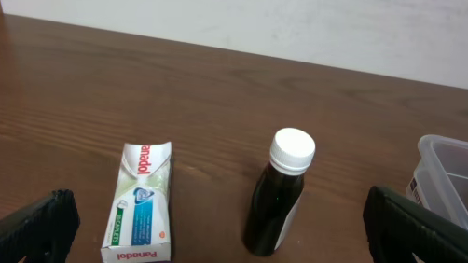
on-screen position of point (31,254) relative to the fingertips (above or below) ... Below
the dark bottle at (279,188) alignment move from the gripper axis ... Right by 48 mm, down by 85 mm
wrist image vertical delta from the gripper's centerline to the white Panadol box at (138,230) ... Down by 123 mm
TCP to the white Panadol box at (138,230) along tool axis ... 92 mm
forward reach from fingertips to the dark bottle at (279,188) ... 98 mm
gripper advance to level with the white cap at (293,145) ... 106 mm
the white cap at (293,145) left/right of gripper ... Right
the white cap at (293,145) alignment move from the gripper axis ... Right by 56 mm, down by 53 mm
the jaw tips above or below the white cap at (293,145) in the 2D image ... Below
